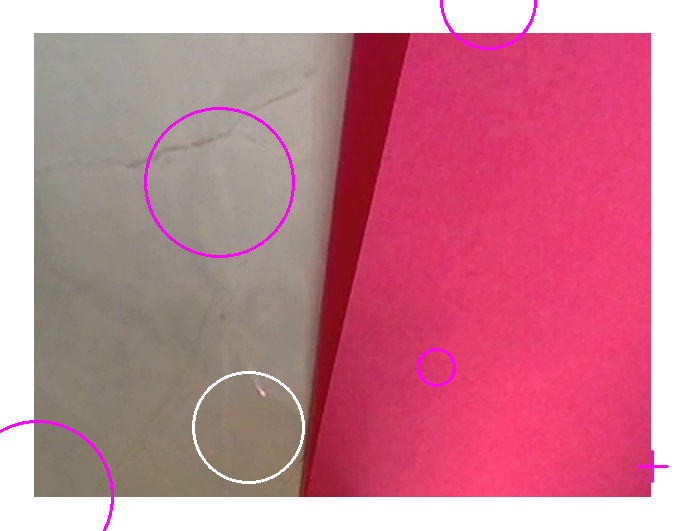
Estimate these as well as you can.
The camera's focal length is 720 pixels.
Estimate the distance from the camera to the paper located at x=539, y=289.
9.0 cm.

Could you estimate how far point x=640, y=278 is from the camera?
10.4 cm.

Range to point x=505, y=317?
8.8 cm.

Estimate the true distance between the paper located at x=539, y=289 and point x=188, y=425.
4.7 cm.

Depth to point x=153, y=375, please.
6.4 cm.

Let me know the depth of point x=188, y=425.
6.8 cm.

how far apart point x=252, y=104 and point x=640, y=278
6.7 cm.

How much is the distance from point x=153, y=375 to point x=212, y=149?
2.1 cm.

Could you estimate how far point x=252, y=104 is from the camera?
6.2 cm.

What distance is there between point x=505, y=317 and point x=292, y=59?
4.2 cm.

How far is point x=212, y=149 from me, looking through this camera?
6.1 cm.

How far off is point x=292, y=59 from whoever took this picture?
6.3 cm.

